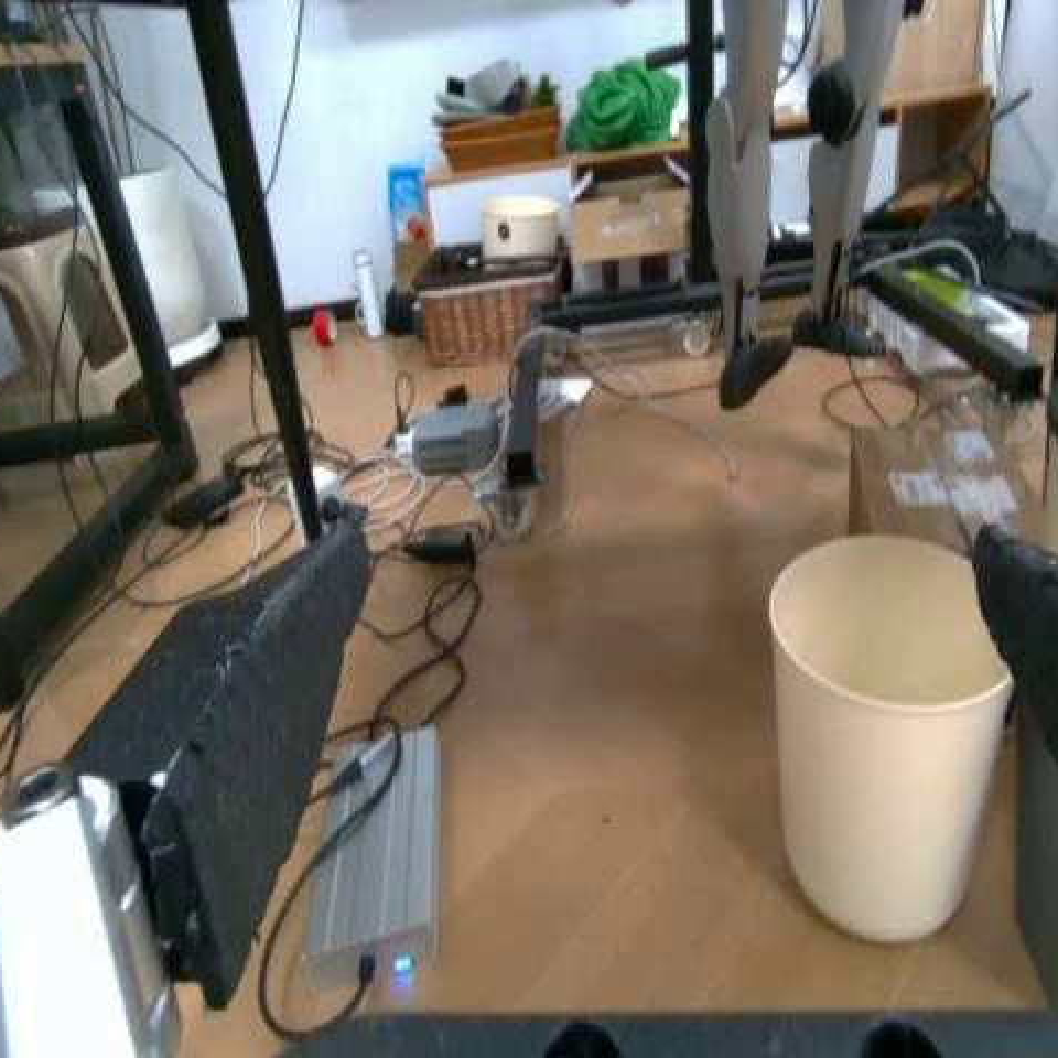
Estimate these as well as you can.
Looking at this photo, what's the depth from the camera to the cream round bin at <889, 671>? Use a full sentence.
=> Relative to the camera, the cream round bin at <889, 671> sits at a depth of 77.3 cm.
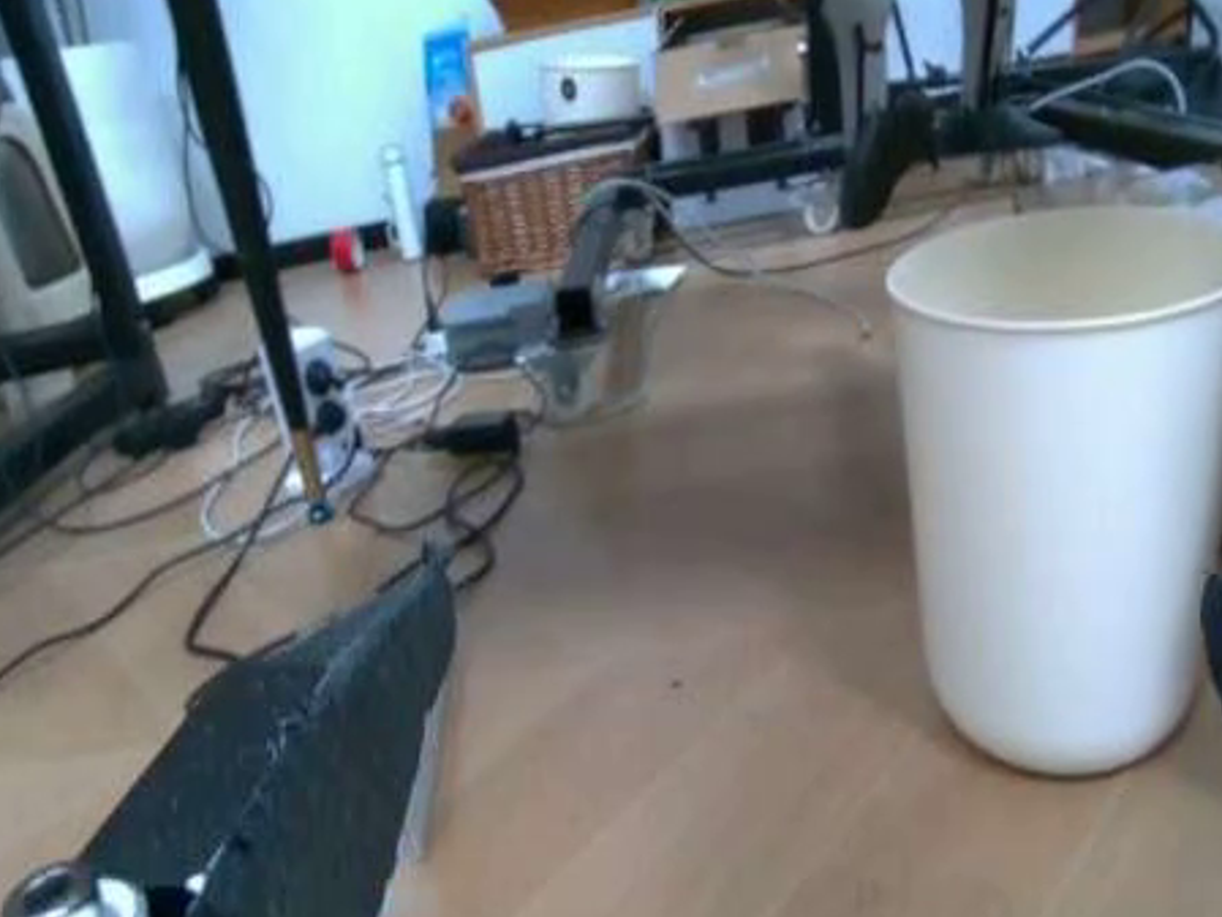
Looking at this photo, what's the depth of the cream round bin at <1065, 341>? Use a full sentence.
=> Relative to the camera, the cream round bin at <1065, 341> sits at a depth of 47.1 cm.
